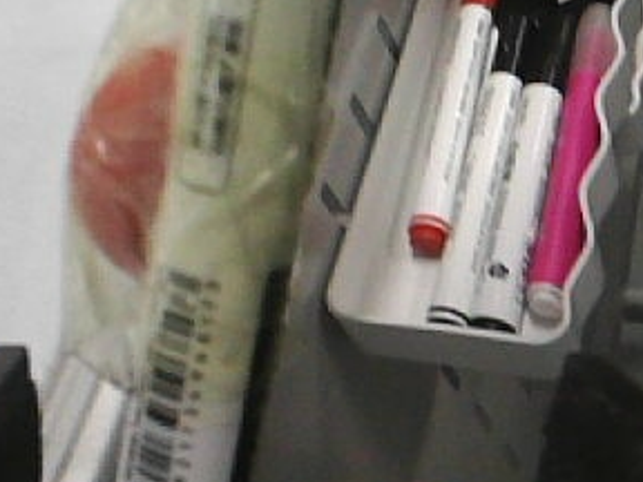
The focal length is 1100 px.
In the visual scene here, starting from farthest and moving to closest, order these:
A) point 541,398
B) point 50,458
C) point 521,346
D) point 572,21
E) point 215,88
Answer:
point 541,398
point 572,21
point 521,346
point 50,458
point 215,88

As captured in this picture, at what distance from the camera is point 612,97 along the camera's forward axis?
40.3cm

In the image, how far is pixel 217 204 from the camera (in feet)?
0.349

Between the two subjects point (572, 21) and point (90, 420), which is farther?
point (572, 21)

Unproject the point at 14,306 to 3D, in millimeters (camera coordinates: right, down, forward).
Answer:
(-62, 13, 224)

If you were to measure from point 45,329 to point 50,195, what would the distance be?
2.9cm

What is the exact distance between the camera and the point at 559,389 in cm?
11.3

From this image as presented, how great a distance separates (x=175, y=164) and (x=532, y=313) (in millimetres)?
274

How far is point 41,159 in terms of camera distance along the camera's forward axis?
23.6cm

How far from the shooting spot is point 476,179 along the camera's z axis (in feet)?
1.318

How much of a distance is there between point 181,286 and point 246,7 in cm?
2.8

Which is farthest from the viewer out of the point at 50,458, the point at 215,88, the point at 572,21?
the point at 572,21

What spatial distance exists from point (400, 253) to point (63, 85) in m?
0.185

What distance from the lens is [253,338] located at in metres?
0.112

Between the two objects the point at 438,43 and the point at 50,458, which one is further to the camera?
the point at 438,43

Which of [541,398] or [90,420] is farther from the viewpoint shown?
[541,398]

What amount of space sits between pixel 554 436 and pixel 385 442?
32.1 cm

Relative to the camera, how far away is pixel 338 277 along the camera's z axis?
391mm

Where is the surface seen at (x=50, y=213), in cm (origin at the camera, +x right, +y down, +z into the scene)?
(-5.8, -0.6, 23.3)

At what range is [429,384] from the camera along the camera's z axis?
1.534 ft

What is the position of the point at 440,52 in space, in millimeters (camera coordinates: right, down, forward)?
(49, -77, 447)

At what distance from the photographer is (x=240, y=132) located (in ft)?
0.347
